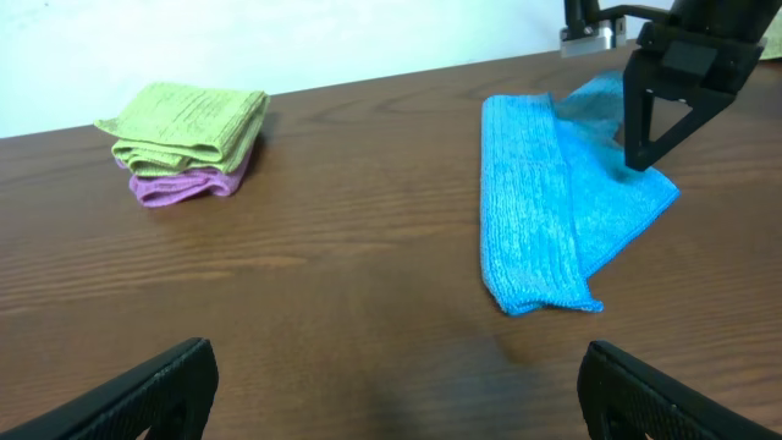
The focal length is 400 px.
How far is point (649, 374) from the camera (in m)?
0.074
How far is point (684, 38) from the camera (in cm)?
25.2
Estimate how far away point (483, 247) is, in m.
0.298
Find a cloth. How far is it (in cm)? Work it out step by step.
Location: (568, 203)
Opposite edges: (482, 197), (676, 188)
Apparent size = sqrt((676 - 482)^2 + (197 - 188)^2) = 194 px
Actual size ≈ 16.4 cm
Depth = focal length * actual size / apparent size = 400 * 16.4 / 194 = 33.8 cm
